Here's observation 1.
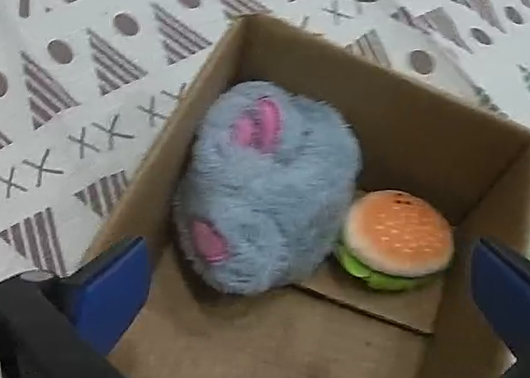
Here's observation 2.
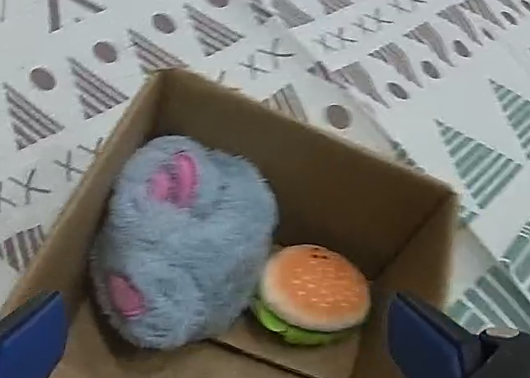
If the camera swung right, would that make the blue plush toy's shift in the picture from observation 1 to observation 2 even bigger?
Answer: yes
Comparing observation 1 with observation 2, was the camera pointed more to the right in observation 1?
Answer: no
